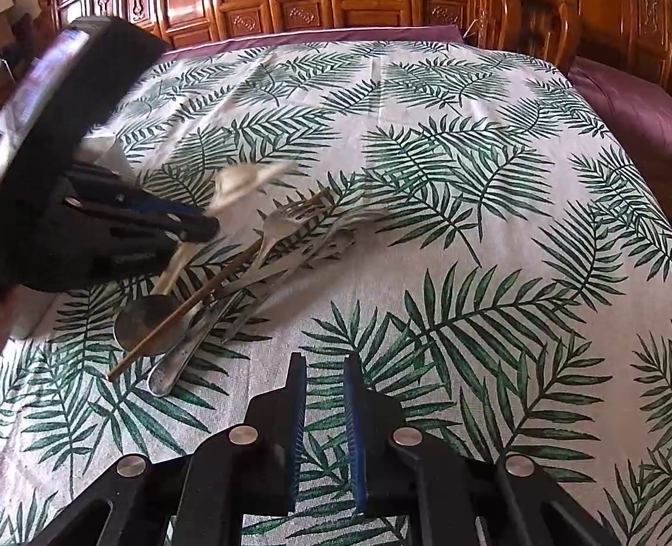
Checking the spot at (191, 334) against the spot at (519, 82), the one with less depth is the spot at (191, 334).
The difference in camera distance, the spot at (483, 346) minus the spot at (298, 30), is -34.1 inches.
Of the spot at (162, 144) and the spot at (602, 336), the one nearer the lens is the spot at (602, 336).
